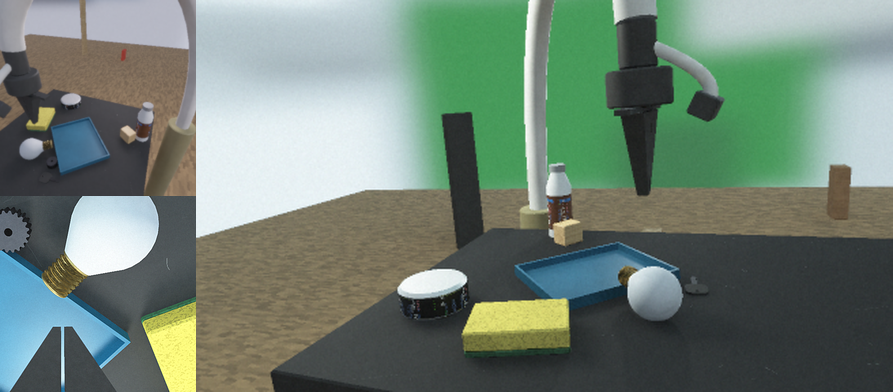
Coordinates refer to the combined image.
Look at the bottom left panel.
(1) is it lined up with the bulb at pixel (103,239) within 0.013 meters or not
Solution: Nope
(2) In the camera on the hand, the gear at pixel (6,235) is how much up or down from the gripper center line? Tell me briefly.
Solution: Offset is 0.008 meters up.
(3) How far does the hand have to reach forward to get level with the gear at pixel (6,235)? Tell me briefly.
Solution: Roughly 0.117 meters ahead of the tips.
(4) how far ahead of the gripper tips is the bulb at pixel (103,239) along its axis
Tell me briefly.
Solution: The bulb at pixel (103,239) is 0.075 meters ahead.
